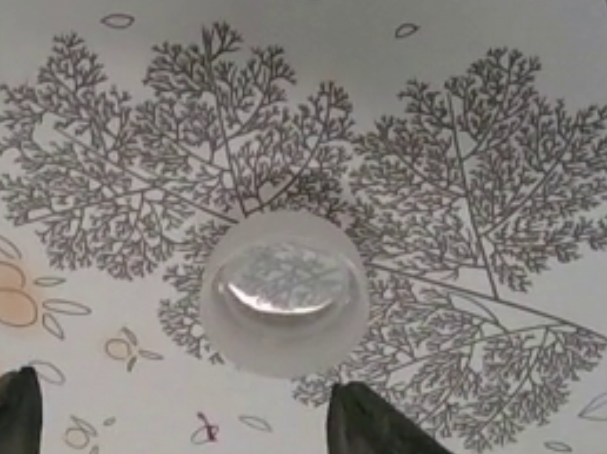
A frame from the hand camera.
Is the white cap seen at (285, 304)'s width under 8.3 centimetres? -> yes
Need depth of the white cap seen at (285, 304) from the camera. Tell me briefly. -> The white cap seen at (285, 304) has a depth from the camera of 19.2 centimetres.
